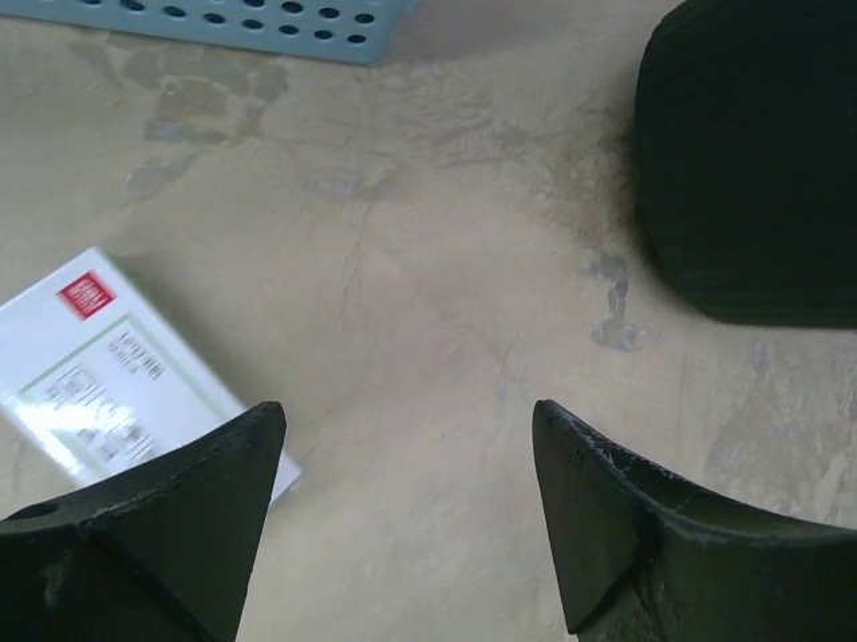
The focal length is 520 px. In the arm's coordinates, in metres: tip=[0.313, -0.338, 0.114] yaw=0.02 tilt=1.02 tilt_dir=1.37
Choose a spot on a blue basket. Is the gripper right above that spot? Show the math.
Blue basket: pixel (228, 20)
Going straight down, the gripper lands at: (343, 410)
Offset right in the image ≈ -0.059 m
Offset up in the image ≈ 0.159 m
Image right, in the arm's axes = (cos(yaw), sin(yaw)) = (cos(0.02), sin(0.02)) = (1.000, 0.020)
Image up, in the arm's axes = (-sin(yaw), cos(yaw)) = (-0.020, 1.000)
Move = offset right × image right + offset up × image up = -0.059 × (1.000, 0.020) + 0.159 × (-0.020, 1.000) = (-0.062, 0.158) m
New position = tip + move = (0.313, -0.338) + (-0.062, 0.158) = (0.251, -0.180) m
Length of the move = √((-0.062)² + 0.158²) = 0.170 m
Lined up (within 0.02 m)? 0.170 ≥ 0.02, so no
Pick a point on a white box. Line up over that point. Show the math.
White box: pixel (121, 368)
Going straight down, the gripper lands at: (343, 410)
Offset right in the image ≈ -0.084 m
Offset up in the image ≈ 0.014 m
Image right, in the arm's axes = (cos(yaw), sin(yaw)) = (cos(0.02), sin(0.02)) = (1.000, 0.020)
Image up, in the arm's axes = (-sin(yaw), cos(yaw)) = (-0.020, 1.000)
Move = offset right × image right + offset up × image up = -0.084 × (1.000, 0.020) + 0.014 × (-0.020, 1.000) = (-0.084, 0.012) m
New position = tip + move = (0.313, -0.338) + (-0.084, 0.012) = (0.229, -0.326) m
Length of the move = √((-0.084)² + 0.012²) = 0.085 m
Already lined up (within 0.02 m)? 0.085 ≥ 0.02, so no
